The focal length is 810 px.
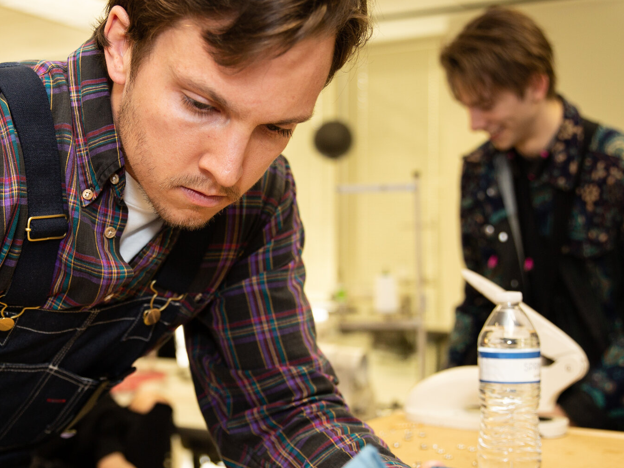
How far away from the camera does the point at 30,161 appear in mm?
887

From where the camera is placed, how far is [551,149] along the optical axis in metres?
2.33

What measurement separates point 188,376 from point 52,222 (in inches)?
109

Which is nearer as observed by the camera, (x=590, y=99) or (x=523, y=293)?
(x=523, y=293)

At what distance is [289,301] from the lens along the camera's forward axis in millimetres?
1199

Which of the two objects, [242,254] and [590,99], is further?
[590,99]

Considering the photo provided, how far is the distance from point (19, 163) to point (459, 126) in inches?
239

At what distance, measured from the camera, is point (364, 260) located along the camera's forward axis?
283 inches

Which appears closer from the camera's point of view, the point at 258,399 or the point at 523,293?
the point at 258,399

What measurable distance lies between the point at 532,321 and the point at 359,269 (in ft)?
18.1

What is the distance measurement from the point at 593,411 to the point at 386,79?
209 inches

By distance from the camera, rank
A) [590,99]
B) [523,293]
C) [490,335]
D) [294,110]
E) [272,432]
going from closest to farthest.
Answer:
[294,110] < [272,432] < [490,335] < [523,293] < [590,99]

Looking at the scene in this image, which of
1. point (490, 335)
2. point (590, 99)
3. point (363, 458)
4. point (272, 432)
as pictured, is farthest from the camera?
point (590, 99)

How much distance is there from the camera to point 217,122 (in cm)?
90

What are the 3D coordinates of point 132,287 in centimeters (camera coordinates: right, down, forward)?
(-23, 7, 104)

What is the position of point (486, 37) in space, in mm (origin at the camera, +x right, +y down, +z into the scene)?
(484, -547, 2377)

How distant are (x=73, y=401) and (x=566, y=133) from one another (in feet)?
5.45

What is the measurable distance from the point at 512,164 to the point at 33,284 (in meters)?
1.80

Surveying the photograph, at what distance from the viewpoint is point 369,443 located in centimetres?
109

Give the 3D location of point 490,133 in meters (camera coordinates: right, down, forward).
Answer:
(0.50, -0.28, 2.40)

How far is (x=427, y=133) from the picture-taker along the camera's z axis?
6928 millimetres

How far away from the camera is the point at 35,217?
0.89 metres

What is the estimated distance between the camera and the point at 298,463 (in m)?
1.06
